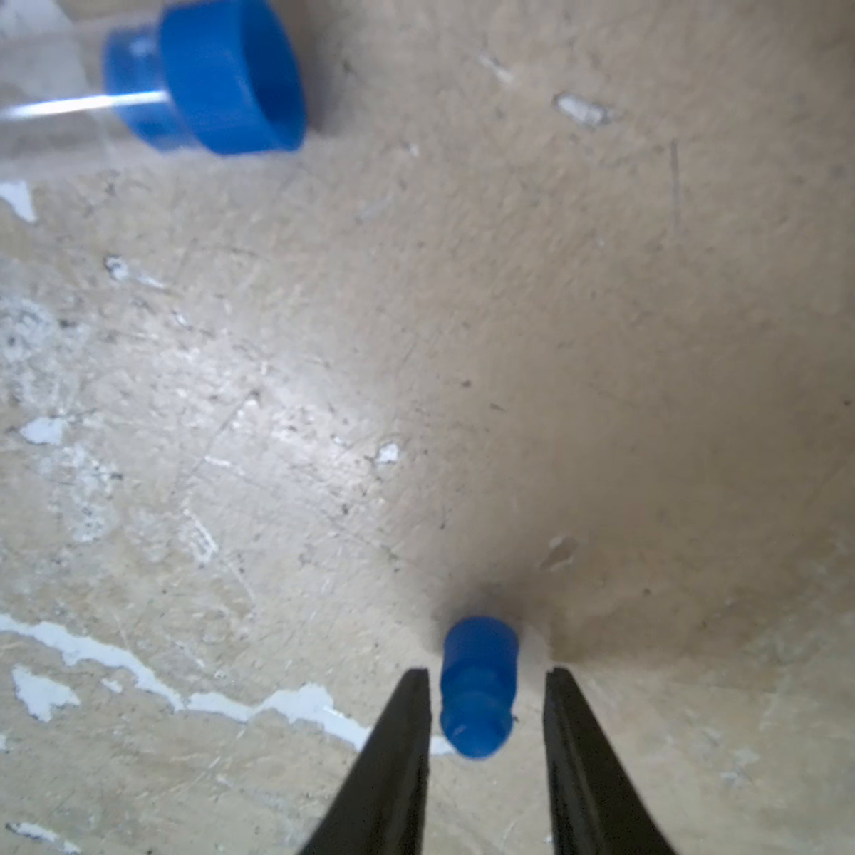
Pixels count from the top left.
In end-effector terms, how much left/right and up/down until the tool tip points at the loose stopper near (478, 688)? left 0.2 centimetres / up 0.6 centimetres
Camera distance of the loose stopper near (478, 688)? 9.1 centimetres
